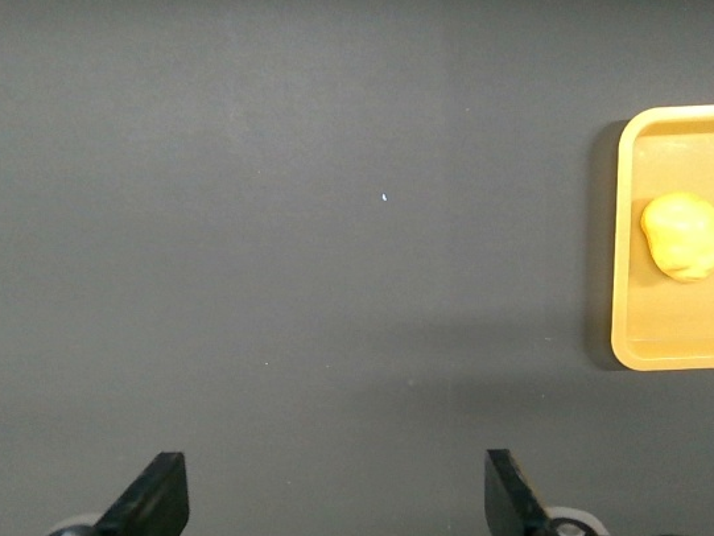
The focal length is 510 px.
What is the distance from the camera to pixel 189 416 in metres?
0.580

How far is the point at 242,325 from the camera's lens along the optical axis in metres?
0.562

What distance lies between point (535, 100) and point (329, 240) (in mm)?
253

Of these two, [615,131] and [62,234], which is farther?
[62,234]

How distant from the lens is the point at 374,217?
1.772ft

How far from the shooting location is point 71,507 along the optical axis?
602mm

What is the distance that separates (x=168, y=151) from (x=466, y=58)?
12.51 inches

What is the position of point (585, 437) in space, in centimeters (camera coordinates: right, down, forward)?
(26.0, 19.3, 56.6)

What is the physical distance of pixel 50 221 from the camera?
55.3cm

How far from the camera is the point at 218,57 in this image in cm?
52.3

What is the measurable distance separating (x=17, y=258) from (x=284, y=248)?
0.956ft

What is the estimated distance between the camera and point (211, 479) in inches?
23.23

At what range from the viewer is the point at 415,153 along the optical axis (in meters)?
0.529

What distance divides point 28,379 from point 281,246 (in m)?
0.331

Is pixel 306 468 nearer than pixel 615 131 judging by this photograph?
No

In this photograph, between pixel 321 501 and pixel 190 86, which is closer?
pixel 190 86

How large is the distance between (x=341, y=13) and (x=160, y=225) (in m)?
0.284

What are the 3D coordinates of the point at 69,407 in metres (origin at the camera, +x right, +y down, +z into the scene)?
(-0.330, 0.160, 0.583)

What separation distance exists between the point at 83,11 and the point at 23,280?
11.32 inches

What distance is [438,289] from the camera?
21.60 inches

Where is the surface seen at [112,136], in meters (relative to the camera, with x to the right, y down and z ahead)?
(-0.252, -0.135, 0.538)
